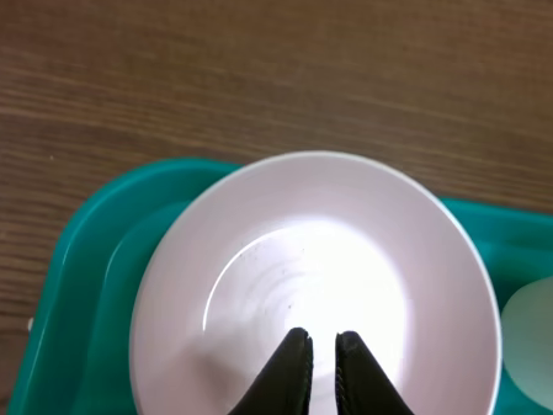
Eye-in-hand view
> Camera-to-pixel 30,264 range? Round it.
approximately 7 inches
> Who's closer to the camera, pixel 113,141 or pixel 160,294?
pixel 160,294
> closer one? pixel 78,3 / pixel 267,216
pixel 267,216
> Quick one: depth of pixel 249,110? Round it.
approximately 8 inches
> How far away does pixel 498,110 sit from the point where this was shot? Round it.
approximately 8 inches
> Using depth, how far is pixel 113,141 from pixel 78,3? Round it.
approximately 3 inches
